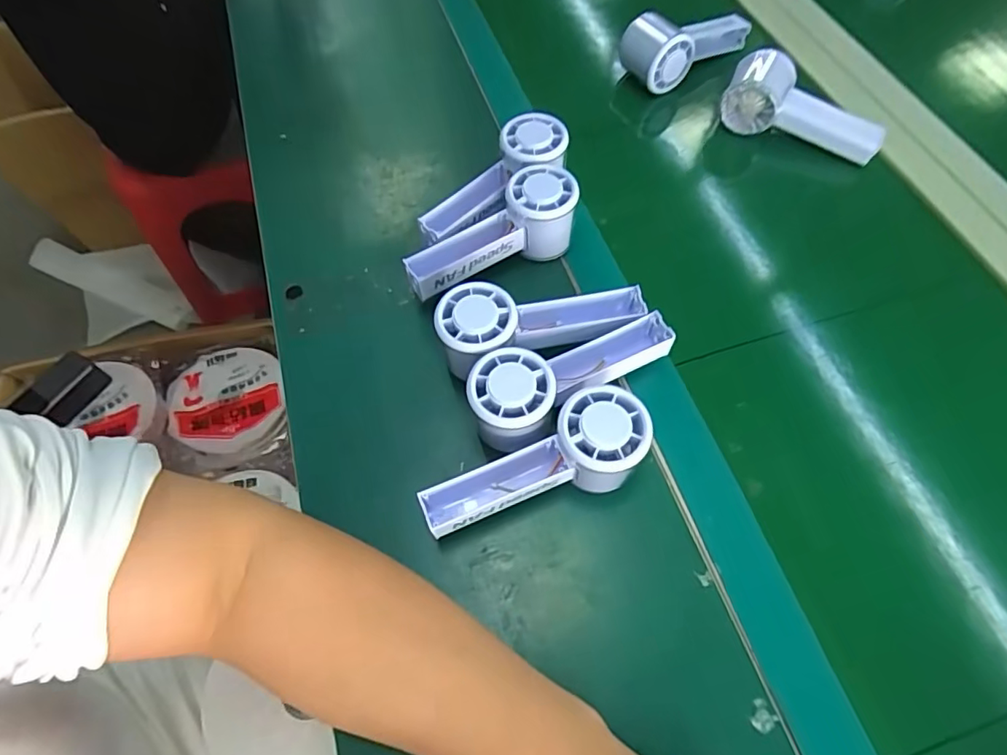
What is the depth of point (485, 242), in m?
0.432
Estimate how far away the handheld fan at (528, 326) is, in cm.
42.1
